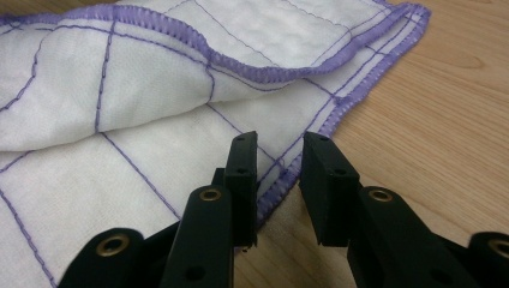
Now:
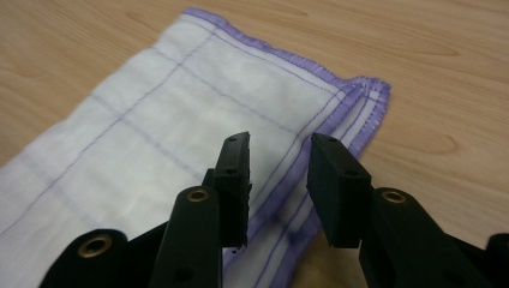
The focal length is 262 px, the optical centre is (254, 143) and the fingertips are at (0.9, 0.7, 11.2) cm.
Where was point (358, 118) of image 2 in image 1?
[399, 33]
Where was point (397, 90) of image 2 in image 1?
[435, 22]
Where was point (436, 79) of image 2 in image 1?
[470, 17]
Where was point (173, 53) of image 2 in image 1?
out of view
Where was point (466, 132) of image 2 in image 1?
[491, 56]
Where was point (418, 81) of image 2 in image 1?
[454, 15]
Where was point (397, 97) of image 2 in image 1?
[435, 26]
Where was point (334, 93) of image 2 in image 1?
[382, 9]
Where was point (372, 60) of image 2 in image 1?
out of view
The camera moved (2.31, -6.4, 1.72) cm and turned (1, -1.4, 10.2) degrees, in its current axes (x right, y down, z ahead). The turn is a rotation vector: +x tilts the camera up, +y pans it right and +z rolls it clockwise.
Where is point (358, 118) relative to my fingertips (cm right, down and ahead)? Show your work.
Same point in image 1: (399, 33)
Lens distortion: small
Corrected for the turn = (399, 33) rotated by (-1, 1.4, -10.2) degrees = (385, 12)
Disparity in y = 12 - 118 = -106 px
Pixels from centre = 12 - 143 = -131 px
Depth = (focal length * move down - pixels from centre * move ahead) / disparity = (262 * (-6.4) - (-131) * 1.72) / (-106) = (-1676.8 - (-225.32)) / (-106) = -1451.48 / (-106) = 13.7 cm
Right of the camera = (x - centre x) * depth / focal length = (358 - 254) * 13.7 / 262 = 5.4 cm
Down from the camera = (y - centre y) * depth / focal length = (118 - 143) * 13.7 / 262 = -1.3 cm
Offset = (right, down, depth) - fingertips = (5.4, -1.3, 13.7) - (0.9, 0.7, 11.2) = (4.5, -2.0, 2.5) cm
Between the fingers? no
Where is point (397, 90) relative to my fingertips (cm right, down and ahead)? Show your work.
Same point in image 1: (435, 22)
Lens distortion: small
Corrected for the turn = (435, 22) rotated by (-1, 1.4, -10.2) degrees = (419, -5)
Disparity in y = -5 - 90 = -95 px
Pixels from centre = -5 - 143 = -148 px
Depth = (focal length * move down - pixels from centre * move ahead) / disparity = (262 * (-6.4) - (-148) * 1.72) / (-95) = (-1676.8 - (-254.56)) / (-95) = -1422.24 / (-95) = 15.0 cm
Right of the camera ≈ 8.4 cm
Down from the camera ≈ -3.1 cm
Offset = (right, down, depth) - fingertips = (8.4, -3.1, 15.0) - (0.9, 0.7, 11.2) = (7.5, -3.8, 3.8) cm
Between the fingers? no
